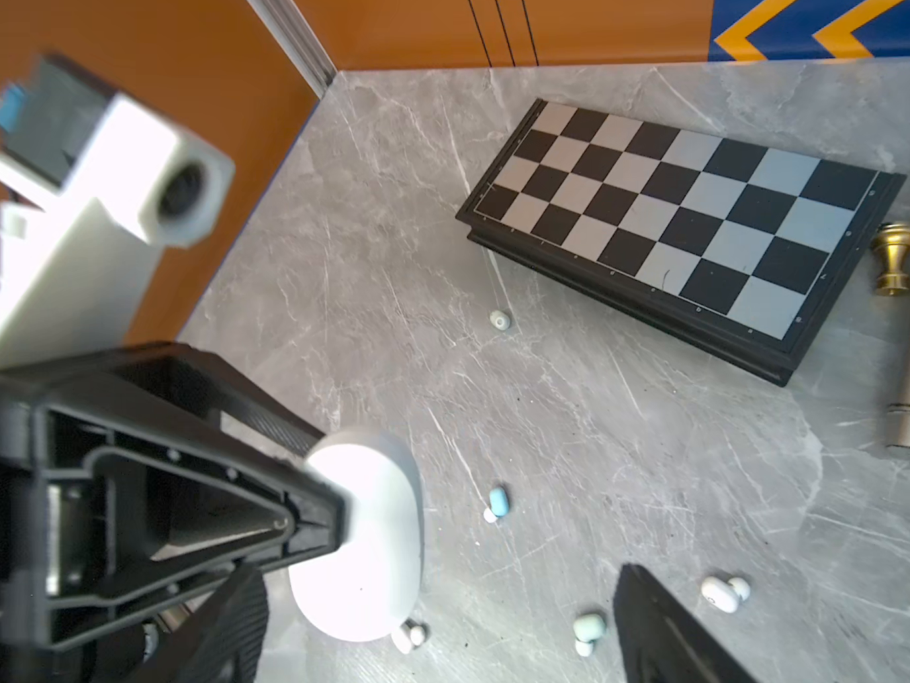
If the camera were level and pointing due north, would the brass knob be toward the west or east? east
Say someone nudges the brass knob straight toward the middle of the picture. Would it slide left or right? left
